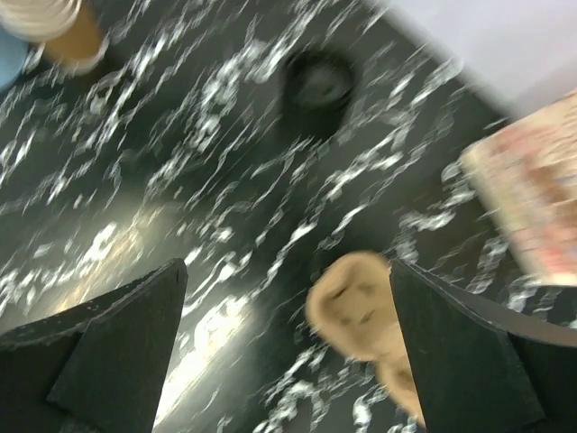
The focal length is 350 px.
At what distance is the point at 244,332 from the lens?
0.442 m

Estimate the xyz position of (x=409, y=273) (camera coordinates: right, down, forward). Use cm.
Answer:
(4.3, 1.9, 12.8)

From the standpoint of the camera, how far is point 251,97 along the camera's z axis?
0.490 metres

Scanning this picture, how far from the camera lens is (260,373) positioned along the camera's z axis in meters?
0.436

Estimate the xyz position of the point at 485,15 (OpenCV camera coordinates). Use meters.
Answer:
(0.245, -0.259, 0.442)

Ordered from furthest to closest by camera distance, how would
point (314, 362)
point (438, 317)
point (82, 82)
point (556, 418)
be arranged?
point (82, 82) → point (314, 362) → point (438, 317) → point (556, 418)

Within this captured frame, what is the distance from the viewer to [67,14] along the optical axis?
38.3cm

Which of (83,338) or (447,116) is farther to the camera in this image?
(447,116)

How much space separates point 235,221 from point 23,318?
280 mm

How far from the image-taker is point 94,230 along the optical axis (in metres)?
0.445

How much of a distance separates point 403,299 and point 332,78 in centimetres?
34.7

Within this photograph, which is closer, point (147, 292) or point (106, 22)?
point (147, 292)

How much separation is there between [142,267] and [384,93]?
0.409 m

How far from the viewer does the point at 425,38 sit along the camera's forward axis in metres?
0.526

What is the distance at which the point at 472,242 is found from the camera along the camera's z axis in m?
0.486

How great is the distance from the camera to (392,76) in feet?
1.688

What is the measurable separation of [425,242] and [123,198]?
406 millimetres
